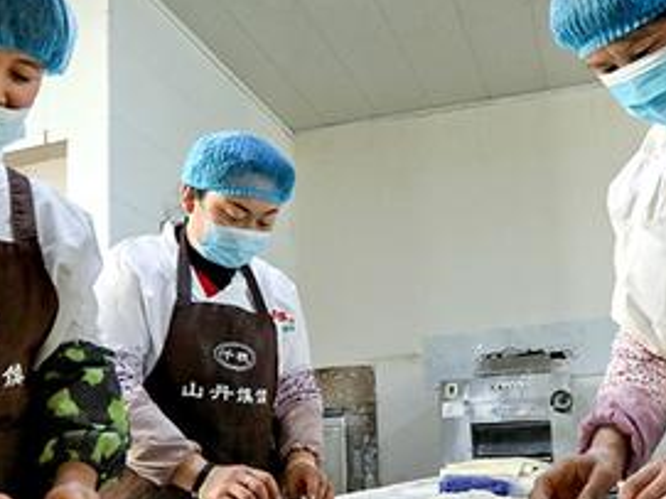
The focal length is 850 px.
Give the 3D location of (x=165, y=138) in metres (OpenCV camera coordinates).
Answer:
(-0.77, -0.50, 4.01)

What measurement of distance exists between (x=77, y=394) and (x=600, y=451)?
1.00 meters

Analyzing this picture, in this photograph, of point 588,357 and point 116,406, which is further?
point 588,357

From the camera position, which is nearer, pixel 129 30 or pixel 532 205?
pixel 129 30

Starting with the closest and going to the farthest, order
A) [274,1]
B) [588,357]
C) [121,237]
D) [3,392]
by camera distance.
[3,392], [121,237], [274,1], [588,357]

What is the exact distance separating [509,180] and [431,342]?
1.11 m

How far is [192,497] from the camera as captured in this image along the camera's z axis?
2.15m

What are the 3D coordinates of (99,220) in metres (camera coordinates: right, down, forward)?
(-0.92, -0.11, 3.39)

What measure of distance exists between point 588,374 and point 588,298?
18.7 inches

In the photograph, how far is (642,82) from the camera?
4.82 feet

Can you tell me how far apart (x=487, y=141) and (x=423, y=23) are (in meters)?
1.22

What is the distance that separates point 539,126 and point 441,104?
2.03 ft

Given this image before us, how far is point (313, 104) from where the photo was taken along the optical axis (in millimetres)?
5364

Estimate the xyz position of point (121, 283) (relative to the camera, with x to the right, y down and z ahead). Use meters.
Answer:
(-0.59, 0.10, 2.38)

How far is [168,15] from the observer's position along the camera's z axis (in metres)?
4.13

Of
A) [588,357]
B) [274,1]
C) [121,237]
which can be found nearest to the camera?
[121,237]

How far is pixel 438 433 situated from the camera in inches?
198

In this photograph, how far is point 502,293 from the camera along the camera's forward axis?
17.1ft

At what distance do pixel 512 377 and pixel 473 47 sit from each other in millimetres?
1776

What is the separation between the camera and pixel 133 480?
2172 millimetres

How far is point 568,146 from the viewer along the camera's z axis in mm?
5284

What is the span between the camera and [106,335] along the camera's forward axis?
2323 mm

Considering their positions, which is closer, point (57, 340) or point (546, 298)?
point (57, 340)
